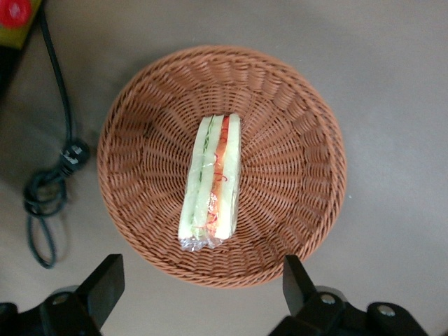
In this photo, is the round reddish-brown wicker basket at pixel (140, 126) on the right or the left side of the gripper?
Left.
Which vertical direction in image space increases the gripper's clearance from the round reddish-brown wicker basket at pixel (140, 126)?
Down.
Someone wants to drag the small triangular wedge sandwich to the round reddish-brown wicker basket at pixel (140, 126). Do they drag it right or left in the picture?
Left.
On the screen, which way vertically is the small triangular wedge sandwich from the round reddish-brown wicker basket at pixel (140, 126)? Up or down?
Down.
